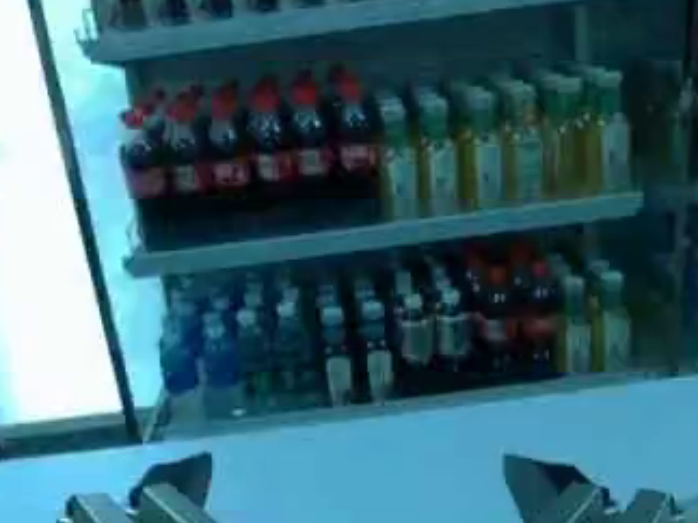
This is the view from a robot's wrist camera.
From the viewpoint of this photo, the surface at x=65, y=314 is 1.91 meters away.
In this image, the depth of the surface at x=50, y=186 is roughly 1.80 meters.
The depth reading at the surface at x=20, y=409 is 2.00 meters.
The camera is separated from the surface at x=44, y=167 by 1.78 meters.
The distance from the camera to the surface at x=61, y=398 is 1.99 meters.
